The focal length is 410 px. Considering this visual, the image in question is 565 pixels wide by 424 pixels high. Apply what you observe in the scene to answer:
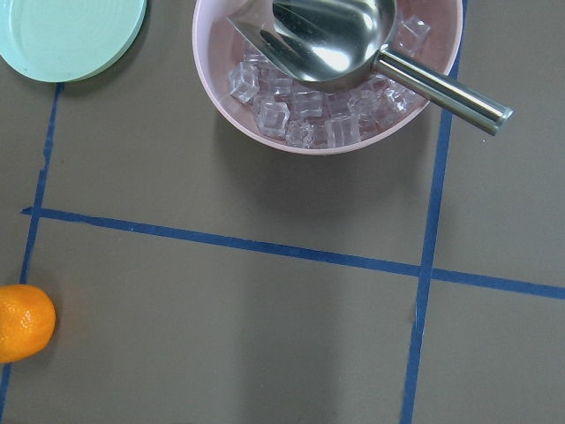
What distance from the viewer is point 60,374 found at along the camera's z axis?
0.420 meters

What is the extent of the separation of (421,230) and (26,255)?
40.9 cm

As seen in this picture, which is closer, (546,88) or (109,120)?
(546,88)

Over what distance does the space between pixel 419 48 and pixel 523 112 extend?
0.116 meters

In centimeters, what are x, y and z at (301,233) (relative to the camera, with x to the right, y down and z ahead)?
(1.7, 2.2, 39.1)

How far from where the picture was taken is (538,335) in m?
0.352

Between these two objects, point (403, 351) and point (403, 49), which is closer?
point (403, 49)

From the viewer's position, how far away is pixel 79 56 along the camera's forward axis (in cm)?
44.1

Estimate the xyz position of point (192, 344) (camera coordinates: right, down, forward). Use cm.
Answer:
(-8.9, 13.1, 40.0)

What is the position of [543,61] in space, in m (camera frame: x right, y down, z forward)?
(0.236, -0.135, 0.369)

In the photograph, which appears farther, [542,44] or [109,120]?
[109,120]

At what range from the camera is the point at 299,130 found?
0.346m

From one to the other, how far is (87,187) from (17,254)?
0.108 metres

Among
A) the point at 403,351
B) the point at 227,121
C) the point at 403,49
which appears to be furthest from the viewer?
the point at 227,121

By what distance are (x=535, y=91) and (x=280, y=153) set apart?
23.9 centimetres

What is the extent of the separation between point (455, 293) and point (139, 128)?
35.1 centimetres

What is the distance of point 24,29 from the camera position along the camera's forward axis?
0.456 m

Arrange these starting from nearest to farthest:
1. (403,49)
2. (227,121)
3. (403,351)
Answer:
1. (403,49)
2. (403,351)
3. (227,121)

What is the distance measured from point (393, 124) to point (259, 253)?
174 millimetres

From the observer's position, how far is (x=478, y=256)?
365mm

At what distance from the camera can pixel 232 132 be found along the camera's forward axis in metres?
0.411

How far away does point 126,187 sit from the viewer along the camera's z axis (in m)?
0.425

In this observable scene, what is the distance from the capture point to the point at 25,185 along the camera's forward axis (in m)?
0.444
